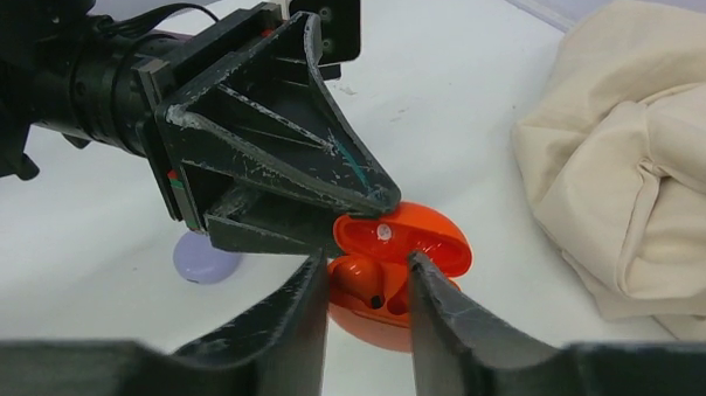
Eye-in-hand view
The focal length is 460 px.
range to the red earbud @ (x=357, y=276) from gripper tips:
0.3 in
